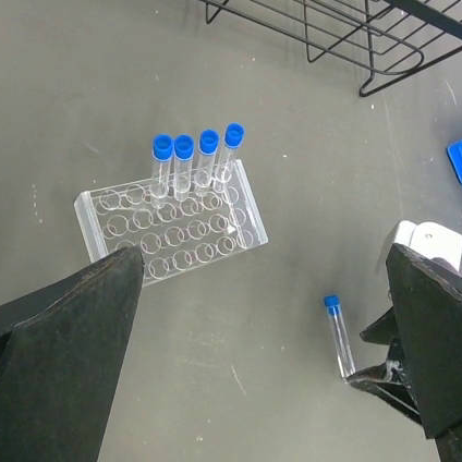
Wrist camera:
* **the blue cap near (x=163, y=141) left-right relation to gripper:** left
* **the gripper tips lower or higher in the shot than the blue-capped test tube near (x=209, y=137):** lower
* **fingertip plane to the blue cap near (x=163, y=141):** 12.4 centimeters
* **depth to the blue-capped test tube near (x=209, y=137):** 29.5 centimeters
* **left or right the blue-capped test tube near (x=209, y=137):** left
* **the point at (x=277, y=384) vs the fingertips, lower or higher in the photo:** lower
